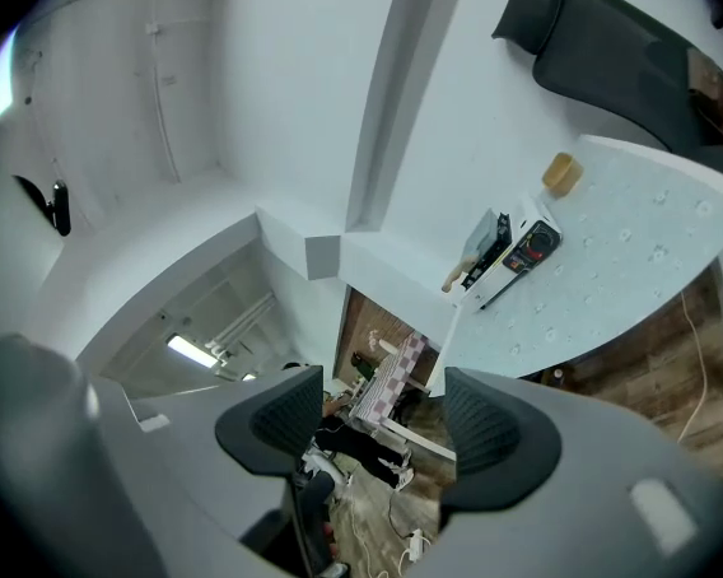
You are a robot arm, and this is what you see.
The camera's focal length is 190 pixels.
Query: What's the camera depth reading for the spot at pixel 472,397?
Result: 6.8 cm.
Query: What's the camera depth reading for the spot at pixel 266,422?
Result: 5.7 cm.
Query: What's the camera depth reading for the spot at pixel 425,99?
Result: 51.9 cm.
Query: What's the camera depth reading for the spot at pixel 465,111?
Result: 47.0 cm.
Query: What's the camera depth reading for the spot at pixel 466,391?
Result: 7.2 cm.
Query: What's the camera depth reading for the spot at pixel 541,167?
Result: 42.7 cm.
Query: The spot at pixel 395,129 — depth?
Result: 65.5 cm.
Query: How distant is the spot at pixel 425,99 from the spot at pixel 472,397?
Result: 91.7 cm.
